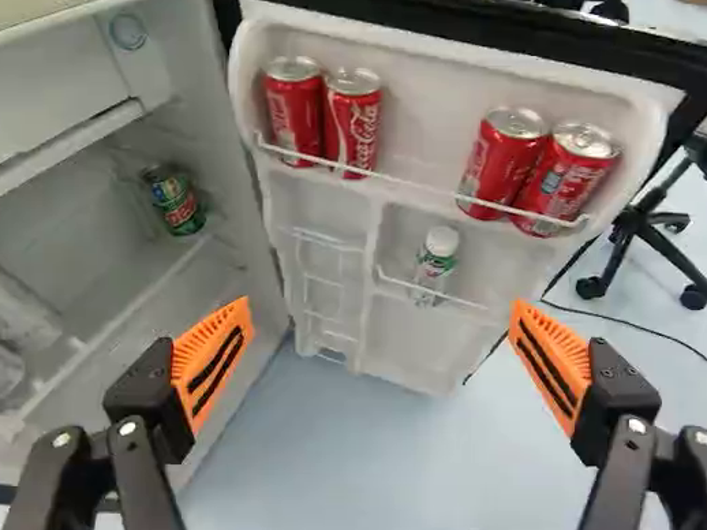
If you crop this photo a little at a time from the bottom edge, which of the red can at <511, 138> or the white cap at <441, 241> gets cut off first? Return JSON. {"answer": "the white cap"}
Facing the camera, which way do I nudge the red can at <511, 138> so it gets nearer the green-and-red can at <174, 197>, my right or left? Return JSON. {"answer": "right"}
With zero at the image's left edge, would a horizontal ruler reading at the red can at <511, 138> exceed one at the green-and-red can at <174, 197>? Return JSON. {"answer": "yes"}
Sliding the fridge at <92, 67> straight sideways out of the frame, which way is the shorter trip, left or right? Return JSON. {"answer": "left"}
